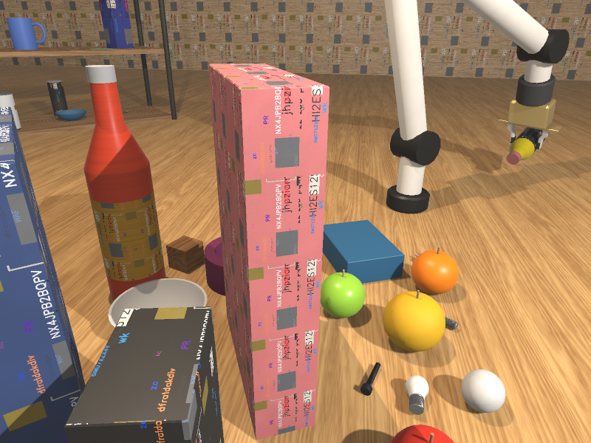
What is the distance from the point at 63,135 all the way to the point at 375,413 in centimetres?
142.0

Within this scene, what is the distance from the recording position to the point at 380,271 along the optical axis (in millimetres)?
612

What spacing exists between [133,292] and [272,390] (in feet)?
0.861

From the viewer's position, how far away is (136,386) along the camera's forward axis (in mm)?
225

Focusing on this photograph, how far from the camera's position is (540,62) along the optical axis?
0.876 m

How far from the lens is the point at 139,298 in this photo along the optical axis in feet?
1.761

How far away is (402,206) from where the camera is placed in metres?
0.841

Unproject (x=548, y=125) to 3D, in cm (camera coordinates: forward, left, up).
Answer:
(96.8, -59.2, 22.4)

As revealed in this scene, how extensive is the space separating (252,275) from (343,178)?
769 mm

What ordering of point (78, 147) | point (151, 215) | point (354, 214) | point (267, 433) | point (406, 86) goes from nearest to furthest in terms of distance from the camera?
point (267, 433) < point (151, 215) < point (406, 86) < point (354, 214) < point (78, 147)

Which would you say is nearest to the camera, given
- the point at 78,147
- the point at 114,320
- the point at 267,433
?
the point at 267,433

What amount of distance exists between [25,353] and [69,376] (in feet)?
0.114

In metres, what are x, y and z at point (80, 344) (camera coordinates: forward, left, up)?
(0.490, 0.254, -0.146)

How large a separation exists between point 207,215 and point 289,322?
531 mm

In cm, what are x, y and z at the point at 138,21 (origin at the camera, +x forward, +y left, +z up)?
(173.0, 65.6, 83.5)

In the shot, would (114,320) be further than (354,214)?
No

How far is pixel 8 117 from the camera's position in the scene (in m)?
0.324

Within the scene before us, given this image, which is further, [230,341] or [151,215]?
[151,215]

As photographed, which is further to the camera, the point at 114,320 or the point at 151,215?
the point at 151,215

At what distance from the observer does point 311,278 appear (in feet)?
1.051

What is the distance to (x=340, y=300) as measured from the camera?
0.510 meters

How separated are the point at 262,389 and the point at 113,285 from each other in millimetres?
296

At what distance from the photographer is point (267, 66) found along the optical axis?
39.3 centimetres
